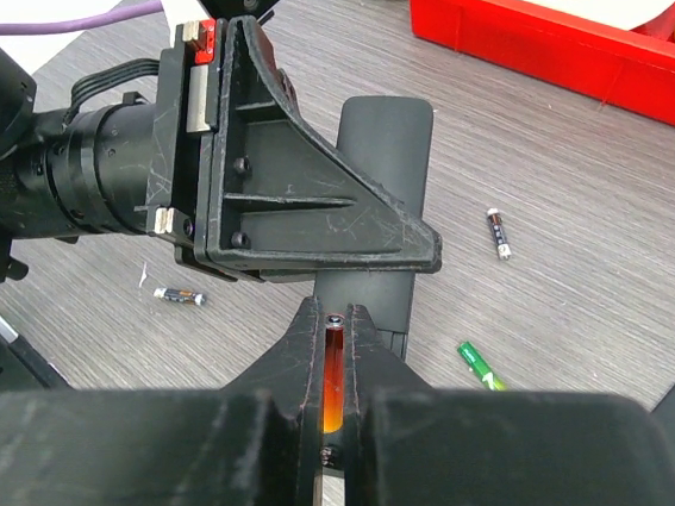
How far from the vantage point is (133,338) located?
37.5 centimetres

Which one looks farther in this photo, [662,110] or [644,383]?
[662,110]

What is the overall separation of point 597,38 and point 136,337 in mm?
431

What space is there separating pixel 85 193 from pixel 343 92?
0.319 metres

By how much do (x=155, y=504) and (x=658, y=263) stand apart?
1.302ft

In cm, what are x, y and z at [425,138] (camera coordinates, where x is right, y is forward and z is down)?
(3.5, 18.5, -4.5)

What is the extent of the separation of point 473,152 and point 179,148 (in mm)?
297

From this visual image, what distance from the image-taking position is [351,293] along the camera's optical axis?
6.99 inches

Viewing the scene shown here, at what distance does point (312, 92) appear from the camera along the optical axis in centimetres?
46.7

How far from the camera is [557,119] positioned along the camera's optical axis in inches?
16.08

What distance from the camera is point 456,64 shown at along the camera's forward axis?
0.455 metres

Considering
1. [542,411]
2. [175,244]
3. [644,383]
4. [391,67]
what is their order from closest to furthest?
[542,411]
[175,244]
[644,383]
[391,67]

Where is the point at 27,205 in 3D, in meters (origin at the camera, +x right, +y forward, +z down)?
(-0.134, 0.202, -0.021)

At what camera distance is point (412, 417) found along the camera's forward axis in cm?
4.0

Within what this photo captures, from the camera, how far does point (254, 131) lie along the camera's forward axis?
188 mm

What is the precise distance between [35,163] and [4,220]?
3.6cm

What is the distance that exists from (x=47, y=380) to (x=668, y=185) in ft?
1.695

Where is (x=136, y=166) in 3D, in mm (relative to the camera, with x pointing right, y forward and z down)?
(-80, 185, -34)

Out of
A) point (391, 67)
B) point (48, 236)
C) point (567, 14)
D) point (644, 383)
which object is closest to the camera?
point (48, 236)

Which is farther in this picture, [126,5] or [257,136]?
[126,5]

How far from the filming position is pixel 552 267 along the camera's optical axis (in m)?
0.349

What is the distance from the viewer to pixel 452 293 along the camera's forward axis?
0.352m

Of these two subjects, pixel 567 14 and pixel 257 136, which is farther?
pixel 567 14
